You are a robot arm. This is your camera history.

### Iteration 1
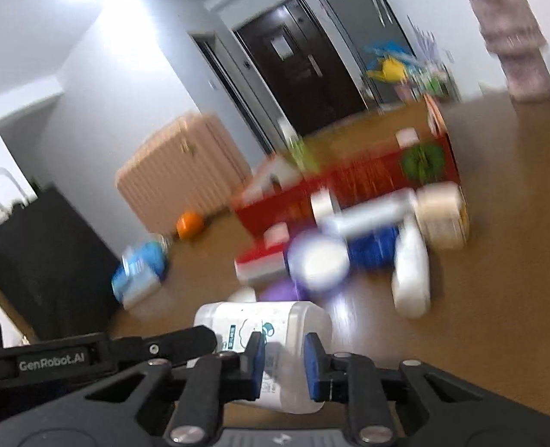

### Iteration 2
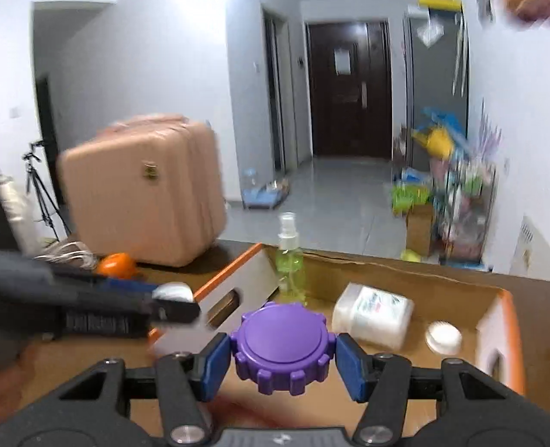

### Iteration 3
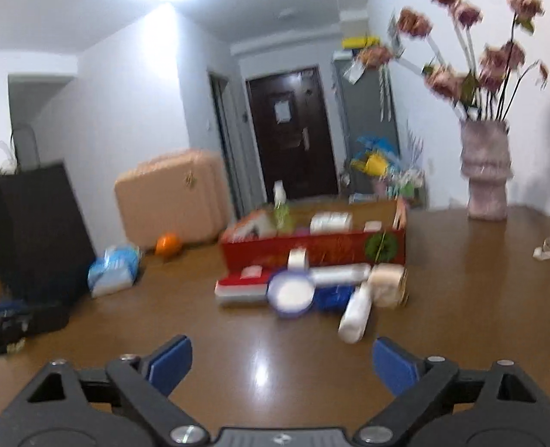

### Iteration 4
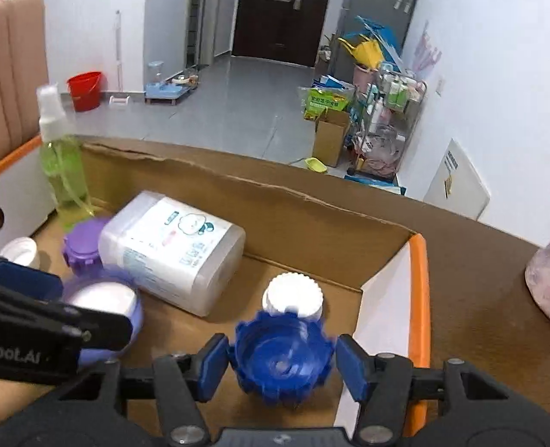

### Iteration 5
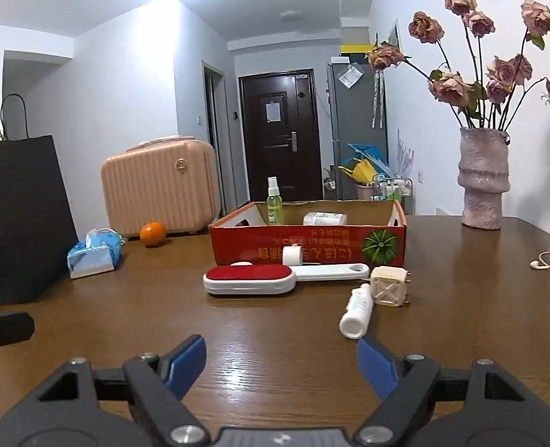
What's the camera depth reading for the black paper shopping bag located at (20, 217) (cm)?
Depth: 48.9 cm.
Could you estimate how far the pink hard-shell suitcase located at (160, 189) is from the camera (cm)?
77.3 cm, roughly.
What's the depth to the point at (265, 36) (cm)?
Roughly 428.7 cm.
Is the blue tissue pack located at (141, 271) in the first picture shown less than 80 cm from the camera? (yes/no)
Yes
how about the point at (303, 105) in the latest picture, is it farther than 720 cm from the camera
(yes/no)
No
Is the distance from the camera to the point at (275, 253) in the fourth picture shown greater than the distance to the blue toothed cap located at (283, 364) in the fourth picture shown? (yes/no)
Yes
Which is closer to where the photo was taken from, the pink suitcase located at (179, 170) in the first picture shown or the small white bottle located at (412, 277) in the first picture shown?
The small white bottle sits closer.
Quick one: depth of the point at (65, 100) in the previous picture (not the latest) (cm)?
Approximately 241.0 cm.
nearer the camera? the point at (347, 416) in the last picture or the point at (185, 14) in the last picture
That would be the point at (347, 416) in the last picture.
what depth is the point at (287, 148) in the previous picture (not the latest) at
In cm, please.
Maybe 206.3 cm.
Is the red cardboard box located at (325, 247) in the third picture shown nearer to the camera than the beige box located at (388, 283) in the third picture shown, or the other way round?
The beige box, I think.
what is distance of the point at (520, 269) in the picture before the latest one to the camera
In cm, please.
The depth is 29.9 cm.
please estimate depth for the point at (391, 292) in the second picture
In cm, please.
Looks like 36.8 cm.
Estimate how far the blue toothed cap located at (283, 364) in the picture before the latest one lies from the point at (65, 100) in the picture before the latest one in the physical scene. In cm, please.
Close to 326.6 cm.
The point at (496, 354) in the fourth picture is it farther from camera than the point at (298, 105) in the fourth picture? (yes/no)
No
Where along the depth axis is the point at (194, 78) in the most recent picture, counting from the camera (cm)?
Maybe 325.6 cm.
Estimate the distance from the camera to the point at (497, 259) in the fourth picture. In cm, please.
That's 30.3 cm.
